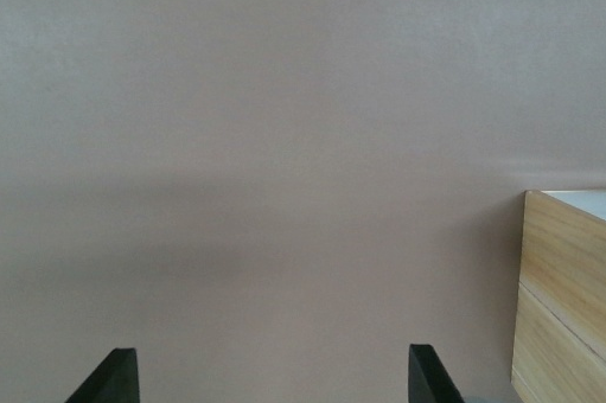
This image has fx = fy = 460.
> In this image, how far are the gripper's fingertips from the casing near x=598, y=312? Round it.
35 cm.
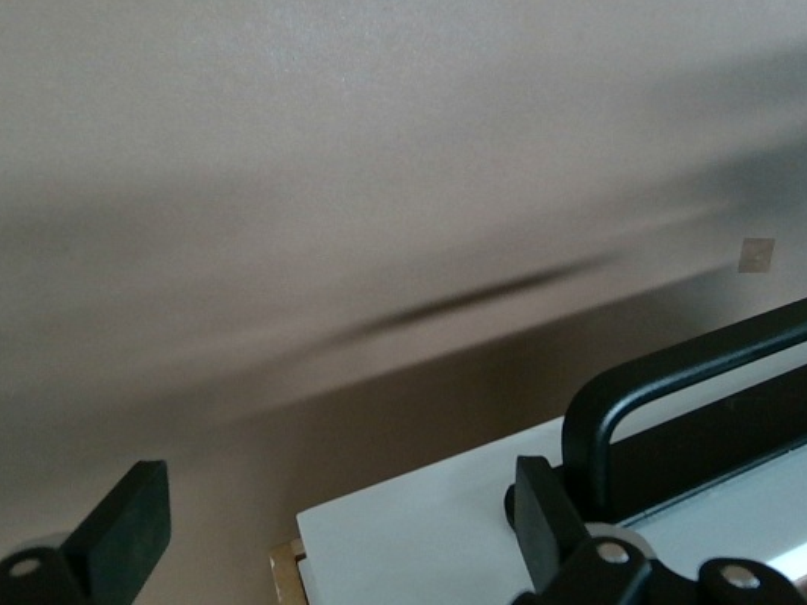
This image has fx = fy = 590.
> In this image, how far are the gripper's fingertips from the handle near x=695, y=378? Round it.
10 cm.
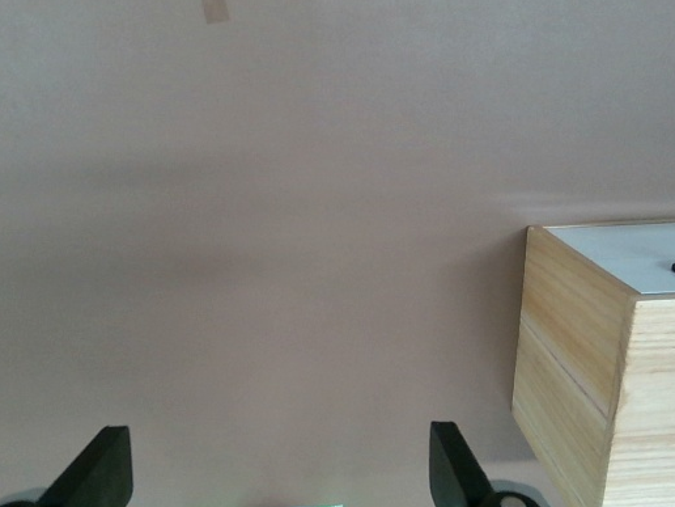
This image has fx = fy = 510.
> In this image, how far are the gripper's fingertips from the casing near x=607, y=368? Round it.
36 cm.
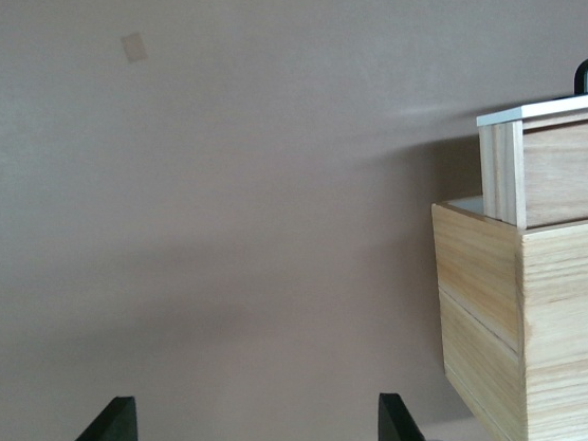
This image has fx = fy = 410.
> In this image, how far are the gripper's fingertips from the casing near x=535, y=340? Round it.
29 cm.
